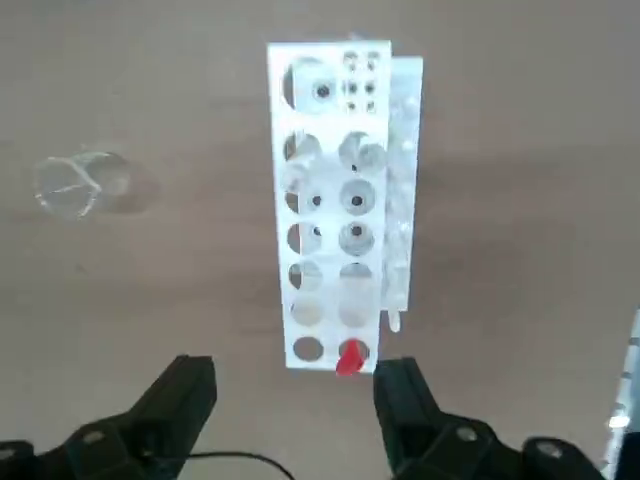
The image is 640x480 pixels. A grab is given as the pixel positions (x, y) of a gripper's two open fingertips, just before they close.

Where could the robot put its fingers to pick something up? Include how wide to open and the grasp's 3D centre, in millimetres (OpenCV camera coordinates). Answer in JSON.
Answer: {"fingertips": [[271, 217], [397, 220]], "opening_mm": 90, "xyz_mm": [8, -18, 278]}

